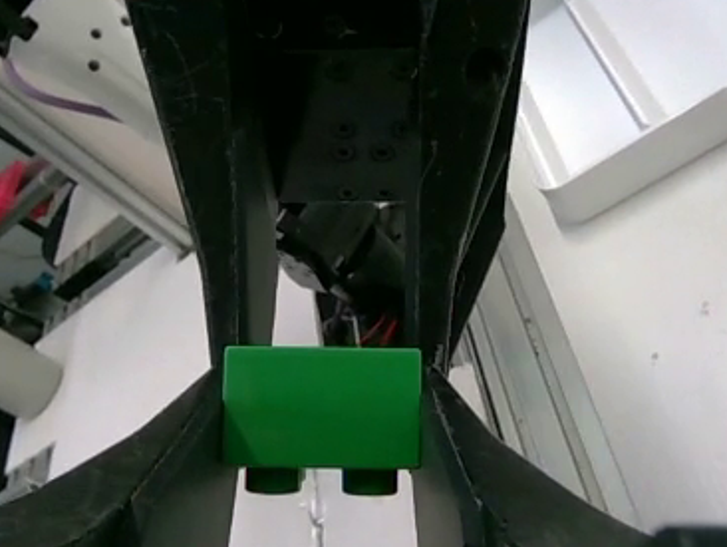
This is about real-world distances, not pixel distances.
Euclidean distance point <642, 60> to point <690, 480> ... 34.4 centimetres
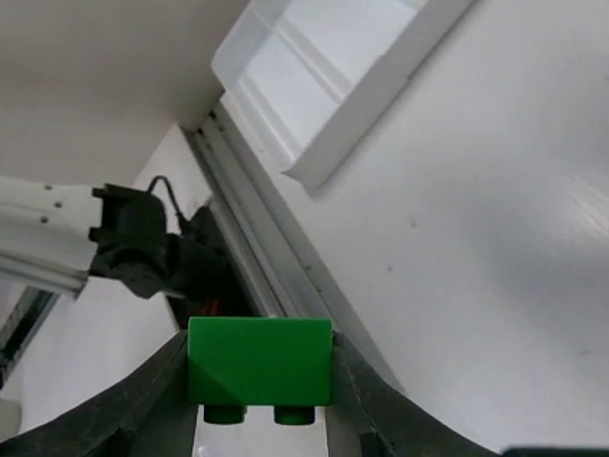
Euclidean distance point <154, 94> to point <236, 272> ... 32.5 centimetres
